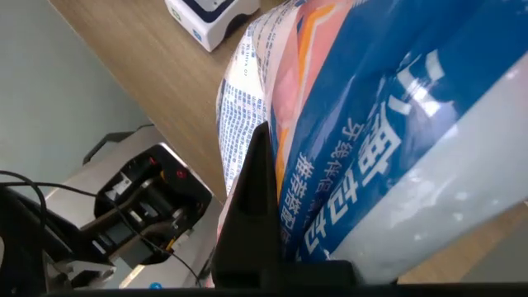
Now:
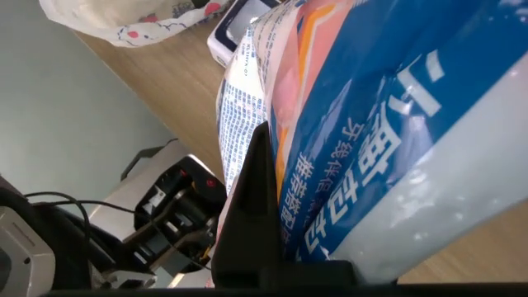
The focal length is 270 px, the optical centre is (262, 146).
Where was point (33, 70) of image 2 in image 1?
out of view
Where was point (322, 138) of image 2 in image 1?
on the gripper
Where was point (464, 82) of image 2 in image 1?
on the gripper
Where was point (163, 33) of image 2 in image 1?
out of view
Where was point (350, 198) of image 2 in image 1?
on the gripper
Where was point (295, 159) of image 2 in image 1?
on the gripper
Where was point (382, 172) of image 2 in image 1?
on the gripper
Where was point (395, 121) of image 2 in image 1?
on the gripper
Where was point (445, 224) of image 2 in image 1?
on the gripper
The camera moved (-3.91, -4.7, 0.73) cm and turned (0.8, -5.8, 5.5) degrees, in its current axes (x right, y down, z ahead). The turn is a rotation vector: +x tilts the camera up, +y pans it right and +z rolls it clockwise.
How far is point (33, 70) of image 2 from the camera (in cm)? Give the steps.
Match in image 1: out of view, so can't triangulate
Depth ≈ 134.4 cm
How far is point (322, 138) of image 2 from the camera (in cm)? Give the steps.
Match in image 1: it moves with the camera, so can't triangulate
Depth ≈ 6.4 cm
